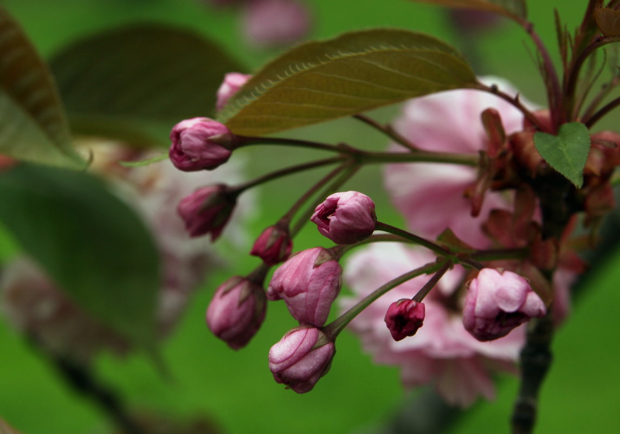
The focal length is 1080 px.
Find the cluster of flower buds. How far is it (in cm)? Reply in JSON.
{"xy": [353, 231], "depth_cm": 20.6}
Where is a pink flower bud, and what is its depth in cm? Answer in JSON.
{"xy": [499, 304], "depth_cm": 20.1}
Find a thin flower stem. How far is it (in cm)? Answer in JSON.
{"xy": [417, 158], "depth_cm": 23.8}
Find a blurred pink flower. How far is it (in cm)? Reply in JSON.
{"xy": [437, 334], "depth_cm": 27.7}
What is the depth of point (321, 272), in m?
0.213
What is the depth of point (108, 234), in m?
0.354
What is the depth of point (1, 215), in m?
0.349
